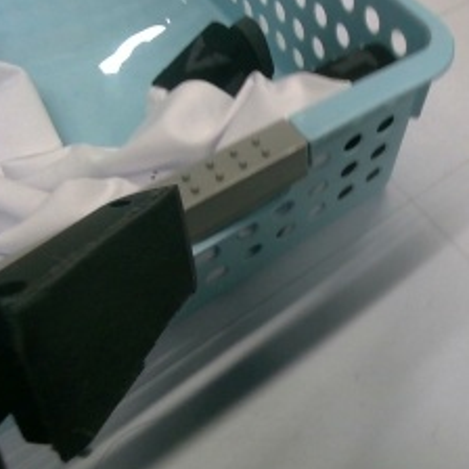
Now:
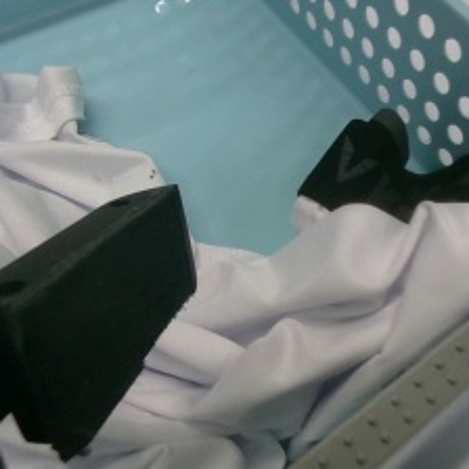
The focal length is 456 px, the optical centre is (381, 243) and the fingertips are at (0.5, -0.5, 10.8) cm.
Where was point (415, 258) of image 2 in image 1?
[236, 116]
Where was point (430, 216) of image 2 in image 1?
[255, 84]
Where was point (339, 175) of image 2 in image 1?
[187, 65]
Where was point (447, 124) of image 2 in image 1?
[311, 39]
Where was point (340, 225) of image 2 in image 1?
[175, 98]
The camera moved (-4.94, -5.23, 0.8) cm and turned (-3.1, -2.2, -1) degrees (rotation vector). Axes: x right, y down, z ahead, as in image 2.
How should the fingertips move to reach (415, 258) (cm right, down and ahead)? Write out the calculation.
Match in image 1: (236, 116)
Lens distortion: small
Without the rotation = (236, 116) rotated by (3.1, 2.2, 1) degrees = (255, 88)
Disparity in y = 88 - 258 = -170 px
Pixels from centre = 88 - 243 = -155 px
Depth = (focal length * move down - pixels from centre * move ahead) / disparity = (456 * (-5.23) - (-155) * 0.8) / (-170) = (-2384.88 - (-124)) / (-170) = -2260.88 / (-170) = 13.3 cm
Right of the camera = (x - centre x) * depth / focal length = (415 - 381) * 13.3 / 456 = 1.0 cm
Down from the camera = (y - centre y) * depth / focal length = (258 - 243) * 13.3 / 456 = 0.4 cm
From the fingertips = (right, down, depth) - fingertips = (1.0, 0.4, 13.3) - (0.5, -0.5, 10.8) = (0.5, 0.9, 2.5) cm
If I closed now, would that point be between the fingertips? no
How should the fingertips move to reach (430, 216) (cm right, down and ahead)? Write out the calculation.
Match in image 1: (255, 84)
Lens distortion: small
Without the rotation = (255, 84) rotated by (3.1, 2.2, 1) degrees = (274, 55)
Disparity in y = 55 - 216 = -161 px
Pixels from centre = 55 - 243 = -188 px
Depth = (focal length * move down - pixels from centre * move ahead) / disparity = (456 * (-5.23) - (-188) * 0.8) / (-161) = (-2384.88 - (-150.4)) / (-161) = -2234.48 / (-161) = 13.9 cm
Right of the camera = (x - centre x) * depth / focal length = (430 - 381) * 13.9 / 456 = 1.5 cm
Down from the camera = (y - centre y) * depth / focal length = (216 - 243) * 13.9 / 456 = -0.8 cm
From the fingertips = (right, down, depth) - fingertips = (1.5, -0.8, 13.9) - (0.5, -0.5, 10.8) = (1.0, -0.3, 3.1) cm
If I closed now, would that point be between the fingertips? no
